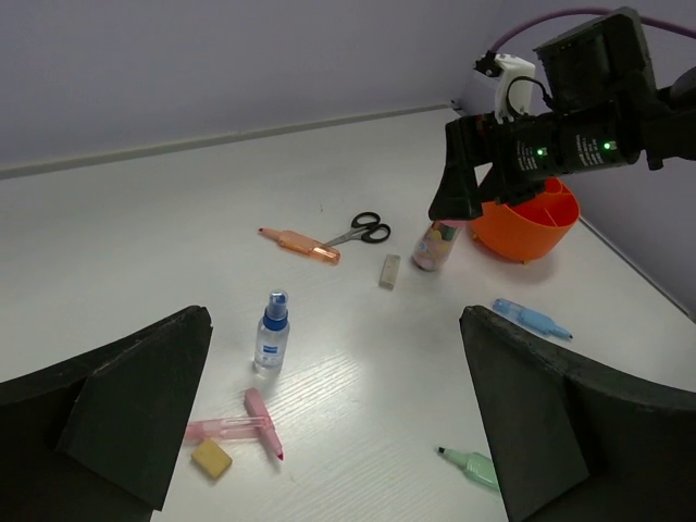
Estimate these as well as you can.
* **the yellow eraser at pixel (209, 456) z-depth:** 387 millimetres
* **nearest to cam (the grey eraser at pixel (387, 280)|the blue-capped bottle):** the blue-capped bottle
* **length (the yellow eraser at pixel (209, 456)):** 32 millimetres
